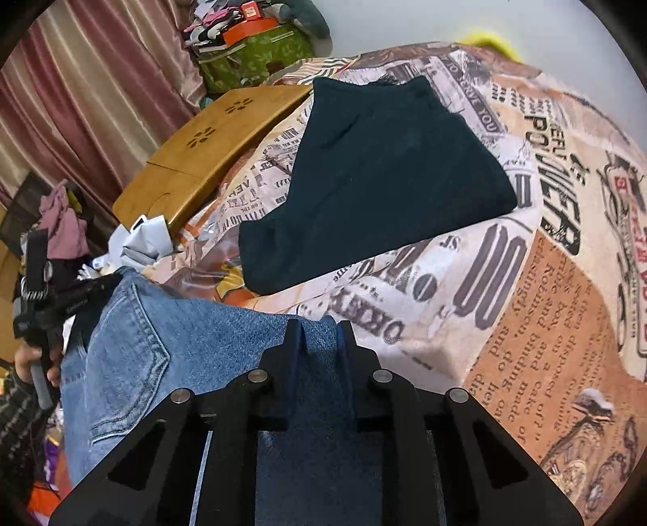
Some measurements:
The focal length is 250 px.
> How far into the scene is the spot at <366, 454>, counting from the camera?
About 0.081m.
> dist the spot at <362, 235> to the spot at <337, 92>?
About 0.251m.
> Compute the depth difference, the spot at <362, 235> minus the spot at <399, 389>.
About 0.108m.
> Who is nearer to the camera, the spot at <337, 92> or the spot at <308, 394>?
The spot at <308, 394>.
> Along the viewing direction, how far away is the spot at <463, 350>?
About 0.111m.
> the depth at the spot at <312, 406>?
About 0.096m.
